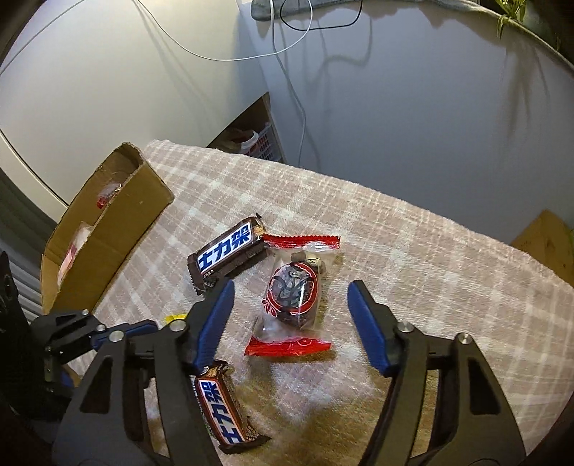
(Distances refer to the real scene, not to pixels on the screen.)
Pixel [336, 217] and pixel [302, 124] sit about 60.8 cm from each other.
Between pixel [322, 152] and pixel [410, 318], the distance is 70.4 cm.
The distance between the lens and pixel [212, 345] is 7.7 cm.
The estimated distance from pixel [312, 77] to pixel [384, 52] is 22.2 cm.
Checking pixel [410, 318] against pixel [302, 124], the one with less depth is pixel [410, 318].
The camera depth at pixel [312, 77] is 50.7 cm.
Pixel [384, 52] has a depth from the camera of 34.4 cm.
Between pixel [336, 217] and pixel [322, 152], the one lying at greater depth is pixel [322, 152].
